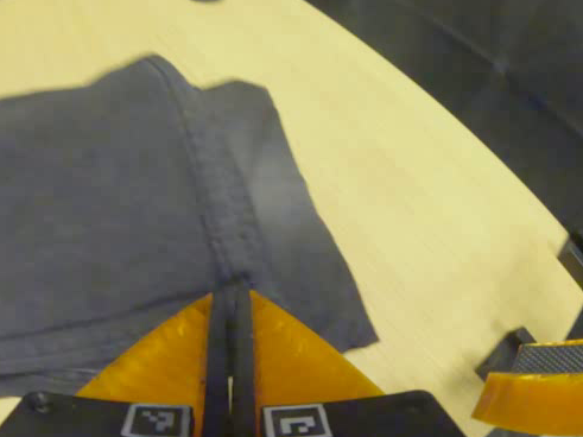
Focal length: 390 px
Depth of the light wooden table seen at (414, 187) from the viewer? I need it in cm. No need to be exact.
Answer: 34
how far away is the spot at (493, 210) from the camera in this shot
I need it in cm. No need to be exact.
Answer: 35
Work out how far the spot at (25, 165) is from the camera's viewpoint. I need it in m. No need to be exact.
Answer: 0.22
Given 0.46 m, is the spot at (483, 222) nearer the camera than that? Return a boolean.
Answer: true
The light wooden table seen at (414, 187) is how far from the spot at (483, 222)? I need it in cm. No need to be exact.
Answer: 9
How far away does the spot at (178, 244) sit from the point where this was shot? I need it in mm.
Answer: 213
